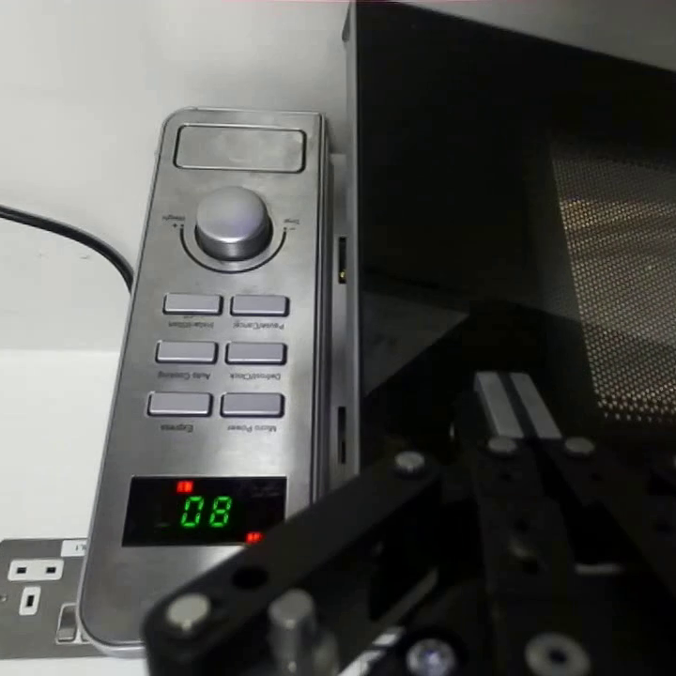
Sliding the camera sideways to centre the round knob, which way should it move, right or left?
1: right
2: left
2
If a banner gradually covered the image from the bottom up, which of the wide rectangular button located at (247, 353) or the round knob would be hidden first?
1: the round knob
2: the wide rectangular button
2
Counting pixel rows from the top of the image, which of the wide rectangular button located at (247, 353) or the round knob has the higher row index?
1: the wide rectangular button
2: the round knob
1
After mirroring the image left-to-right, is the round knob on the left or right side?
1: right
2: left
1
